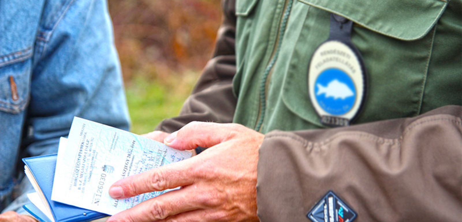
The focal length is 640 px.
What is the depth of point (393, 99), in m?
0.590
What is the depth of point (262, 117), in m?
0.671
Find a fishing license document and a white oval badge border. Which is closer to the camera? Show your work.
Fishing license document: at (105, 165), depth ≈ 55.1 cm
White oval badge border: at (342, 66), depth ≈ 61.1 cm
Compare the depths: 55.1 < 61.1
Closer: fishing license document
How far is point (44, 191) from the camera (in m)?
0.542
